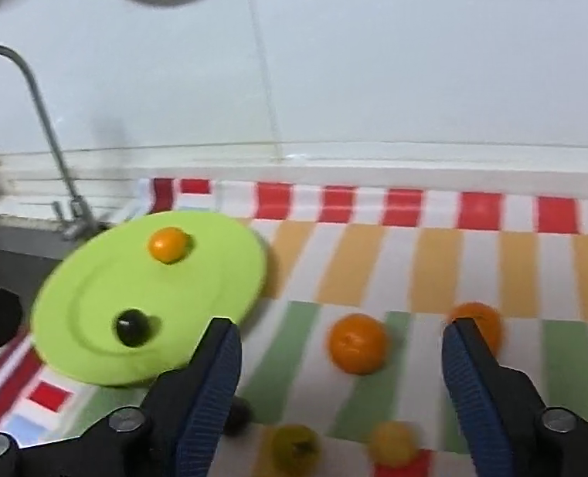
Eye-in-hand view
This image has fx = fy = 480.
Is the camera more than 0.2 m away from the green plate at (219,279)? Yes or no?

yes

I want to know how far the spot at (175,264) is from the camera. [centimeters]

43.5 cm, roughly.

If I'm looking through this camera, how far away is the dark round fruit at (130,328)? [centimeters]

The camera is 34.7 cm from the dark round fruit at (130,328).

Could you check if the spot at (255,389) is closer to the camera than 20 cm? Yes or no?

no

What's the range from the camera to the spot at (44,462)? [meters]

The camera is 0.072 m from the spot at (44,462).

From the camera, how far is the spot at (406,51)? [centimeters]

It's roughly 38.4 cm from the lens.

